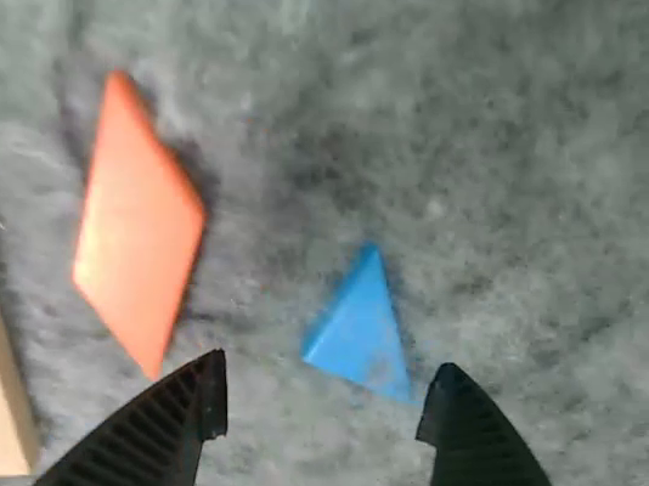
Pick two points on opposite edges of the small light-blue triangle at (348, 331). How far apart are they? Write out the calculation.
True size ≈ 2.4 cm
Opposite edges: (304, 341), (396, 321)
Size in the image = sqrt((396 - 304)^2 + (341 - 321)^2) = 94 px
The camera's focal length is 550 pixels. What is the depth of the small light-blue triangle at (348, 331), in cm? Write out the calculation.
Distance from the camera = focal length * true size / size in the image = 550 * 2.4 / 94 = 14.0 cm
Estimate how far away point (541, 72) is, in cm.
11.1
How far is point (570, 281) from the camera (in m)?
0.14
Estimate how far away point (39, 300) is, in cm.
14.1
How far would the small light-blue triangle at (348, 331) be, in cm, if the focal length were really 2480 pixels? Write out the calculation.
Distance from the camera = focal length * true size / size in the image = 2480 * 2.4 / 94 = 63.3 cm
